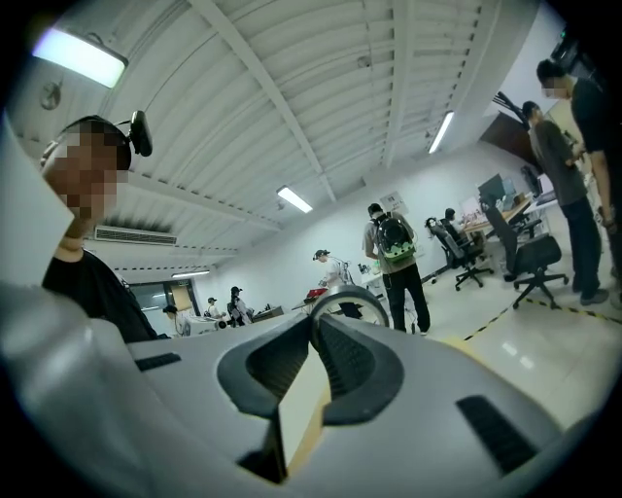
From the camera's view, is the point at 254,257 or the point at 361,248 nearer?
the point at 361,248

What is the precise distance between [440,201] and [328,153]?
2.910 meters

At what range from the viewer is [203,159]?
4.699 ft

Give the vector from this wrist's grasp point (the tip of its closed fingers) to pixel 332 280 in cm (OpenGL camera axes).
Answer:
(37.4, -63.5, -263.4)

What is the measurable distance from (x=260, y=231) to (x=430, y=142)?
5.359 metres

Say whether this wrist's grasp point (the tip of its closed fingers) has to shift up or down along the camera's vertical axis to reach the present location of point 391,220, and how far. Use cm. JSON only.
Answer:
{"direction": "up", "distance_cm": 29.3}

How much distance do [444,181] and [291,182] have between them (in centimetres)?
378.4

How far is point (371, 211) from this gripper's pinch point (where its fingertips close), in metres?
1.914

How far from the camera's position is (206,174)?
1.668m

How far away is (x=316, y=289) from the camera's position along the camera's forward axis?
12.338ft

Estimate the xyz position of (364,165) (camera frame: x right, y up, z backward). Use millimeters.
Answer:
(1194, 1832, -3088)

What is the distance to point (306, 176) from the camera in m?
2.740

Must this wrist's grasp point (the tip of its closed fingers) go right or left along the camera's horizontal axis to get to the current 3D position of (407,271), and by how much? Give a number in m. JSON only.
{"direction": "right", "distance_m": 1.053}

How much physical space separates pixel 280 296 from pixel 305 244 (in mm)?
1737

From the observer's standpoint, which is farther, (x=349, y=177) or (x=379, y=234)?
(x=349, y=177)

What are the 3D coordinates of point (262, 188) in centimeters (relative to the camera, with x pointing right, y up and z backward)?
(-93.4, 103.7, -253.3)

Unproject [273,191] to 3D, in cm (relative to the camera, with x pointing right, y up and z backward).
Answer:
(-79.2, 105.7, -276.3)

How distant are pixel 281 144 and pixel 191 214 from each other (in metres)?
2.020

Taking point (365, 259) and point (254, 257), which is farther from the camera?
point (254, 257)

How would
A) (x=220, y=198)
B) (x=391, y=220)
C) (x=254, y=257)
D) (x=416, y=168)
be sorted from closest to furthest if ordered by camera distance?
(x=391, y=220), (x=220, y=198), (x=416, y=168), (x=254, y=257)

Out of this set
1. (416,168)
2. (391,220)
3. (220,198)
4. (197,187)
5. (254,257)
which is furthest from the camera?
(254,257)

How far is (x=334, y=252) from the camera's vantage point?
3.739 metres

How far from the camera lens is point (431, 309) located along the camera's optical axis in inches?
67.96

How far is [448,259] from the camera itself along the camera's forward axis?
1850 mm

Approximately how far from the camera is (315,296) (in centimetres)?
341.0

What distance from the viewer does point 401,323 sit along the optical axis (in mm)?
1495

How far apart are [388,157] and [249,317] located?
5027mm
